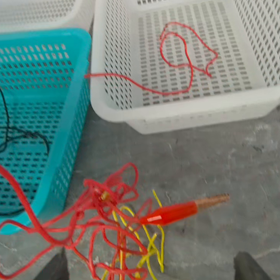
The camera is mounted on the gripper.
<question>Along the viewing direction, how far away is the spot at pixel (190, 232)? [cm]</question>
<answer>31 centimeters</answer>
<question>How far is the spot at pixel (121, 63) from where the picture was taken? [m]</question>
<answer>0.40 meters</answer>
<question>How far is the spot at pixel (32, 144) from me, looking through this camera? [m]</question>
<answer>0.41 meters</answer>
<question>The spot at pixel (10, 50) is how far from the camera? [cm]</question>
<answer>40 centimeters</answer>
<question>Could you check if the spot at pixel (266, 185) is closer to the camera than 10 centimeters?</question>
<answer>no</answer>
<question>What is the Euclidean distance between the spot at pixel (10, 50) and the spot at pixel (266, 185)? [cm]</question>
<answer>41 centimeters</answer>
